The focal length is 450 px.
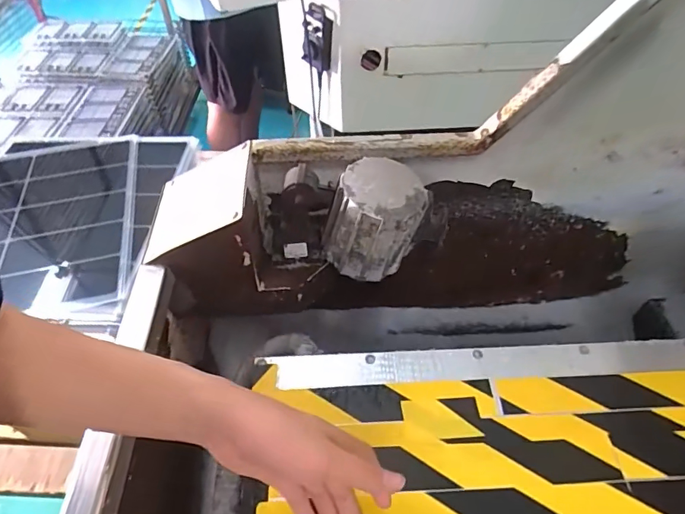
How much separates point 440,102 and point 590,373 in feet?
2.797

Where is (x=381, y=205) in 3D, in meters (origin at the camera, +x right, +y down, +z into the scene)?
(0.041, -0.054, 0.466)

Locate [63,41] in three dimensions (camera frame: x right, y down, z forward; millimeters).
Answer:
(-1247, -963, 2007)

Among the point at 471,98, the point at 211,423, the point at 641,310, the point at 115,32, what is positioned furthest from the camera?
the point at 115,32

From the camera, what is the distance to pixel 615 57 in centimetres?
45.1

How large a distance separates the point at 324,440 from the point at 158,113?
191.6cm

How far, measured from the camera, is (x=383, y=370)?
477 millimetres

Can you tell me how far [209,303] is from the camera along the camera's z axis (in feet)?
1.836

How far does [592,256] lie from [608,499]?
41.3cm

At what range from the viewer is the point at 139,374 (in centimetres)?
31.7

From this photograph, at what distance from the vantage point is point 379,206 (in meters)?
0.465

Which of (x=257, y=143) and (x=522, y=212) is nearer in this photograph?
(x=257, y=143)

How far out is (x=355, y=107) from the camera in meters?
1.218

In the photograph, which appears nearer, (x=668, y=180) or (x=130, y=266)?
(x=130, y=266)

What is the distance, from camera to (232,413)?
1.029 feet

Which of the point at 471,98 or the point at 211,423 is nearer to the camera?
the point at 211,423

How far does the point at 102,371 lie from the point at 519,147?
1.618 ft

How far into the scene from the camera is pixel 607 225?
0.655 metres

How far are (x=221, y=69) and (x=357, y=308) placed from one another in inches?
40.45

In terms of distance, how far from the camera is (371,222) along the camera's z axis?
469 millimetres

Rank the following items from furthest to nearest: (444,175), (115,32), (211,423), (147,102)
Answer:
(115,32) > (147,102) > (444,175) > (211,423)

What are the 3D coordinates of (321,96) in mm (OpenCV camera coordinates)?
(-57, -434, 1216)

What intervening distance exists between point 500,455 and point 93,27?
7.792 feet
